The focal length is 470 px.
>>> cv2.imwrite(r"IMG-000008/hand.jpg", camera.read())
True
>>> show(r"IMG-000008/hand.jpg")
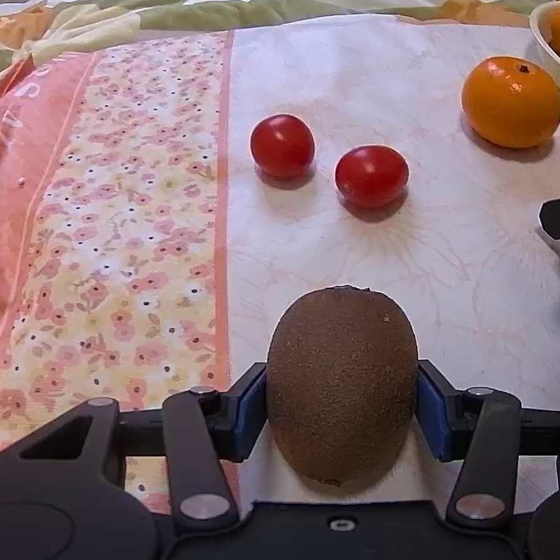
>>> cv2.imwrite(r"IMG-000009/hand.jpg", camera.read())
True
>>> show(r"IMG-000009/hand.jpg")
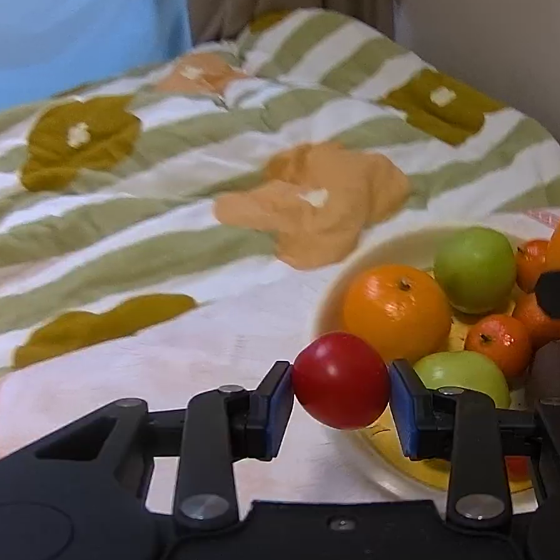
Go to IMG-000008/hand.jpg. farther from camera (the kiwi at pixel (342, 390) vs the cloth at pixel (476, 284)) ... cloth
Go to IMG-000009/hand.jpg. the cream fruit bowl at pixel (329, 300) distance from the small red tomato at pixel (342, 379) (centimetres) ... 13
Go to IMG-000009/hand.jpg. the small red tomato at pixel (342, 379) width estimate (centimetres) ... 3
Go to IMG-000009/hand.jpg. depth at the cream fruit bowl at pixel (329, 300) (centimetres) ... 26
